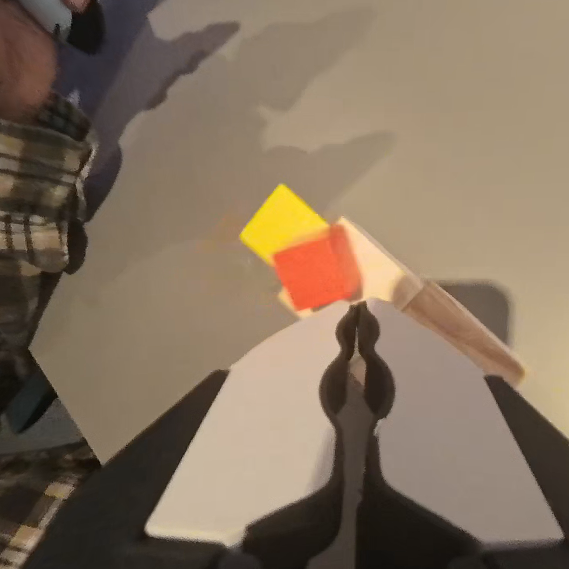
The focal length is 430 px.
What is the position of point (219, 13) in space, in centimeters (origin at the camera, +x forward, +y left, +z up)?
(33.8, 3.9, 18.4)

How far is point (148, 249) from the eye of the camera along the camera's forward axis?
33.9cm

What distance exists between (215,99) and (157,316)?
0.504 ft

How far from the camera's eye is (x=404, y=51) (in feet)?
0.817

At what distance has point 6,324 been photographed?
371mm

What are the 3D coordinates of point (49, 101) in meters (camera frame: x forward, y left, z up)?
(0.349, 0.155, 0.121)

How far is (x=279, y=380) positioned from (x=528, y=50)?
0.216m

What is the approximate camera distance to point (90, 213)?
384 mm

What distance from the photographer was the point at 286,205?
164mm

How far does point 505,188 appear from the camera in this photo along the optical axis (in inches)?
8.00

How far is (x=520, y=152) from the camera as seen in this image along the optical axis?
0.665 ft

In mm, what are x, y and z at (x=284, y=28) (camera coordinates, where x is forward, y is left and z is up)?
(302, -5, 159)

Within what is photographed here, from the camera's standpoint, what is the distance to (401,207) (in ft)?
0.763

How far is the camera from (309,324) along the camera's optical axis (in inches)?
4.38
